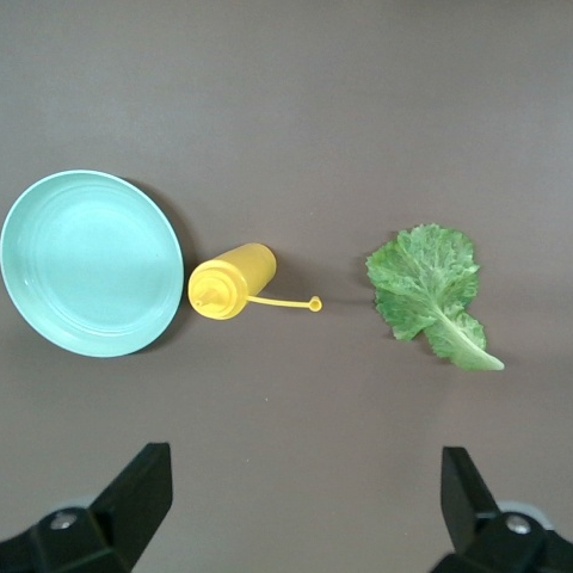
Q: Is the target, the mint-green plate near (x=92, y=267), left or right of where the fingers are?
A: left
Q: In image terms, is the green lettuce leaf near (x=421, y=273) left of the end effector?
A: No.
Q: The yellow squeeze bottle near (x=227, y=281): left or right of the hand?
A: left
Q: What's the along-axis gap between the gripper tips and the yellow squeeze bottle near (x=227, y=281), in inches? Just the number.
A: 7.7
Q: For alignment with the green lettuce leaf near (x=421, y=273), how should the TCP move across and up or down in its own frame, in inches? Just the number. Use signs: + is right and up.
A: [3.8, 1.5]
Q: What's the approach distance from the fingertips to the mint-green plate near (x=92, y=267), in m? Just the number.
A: 0.350
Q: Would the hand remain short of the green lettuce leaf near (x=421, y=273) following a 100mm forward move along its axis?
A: Yes.
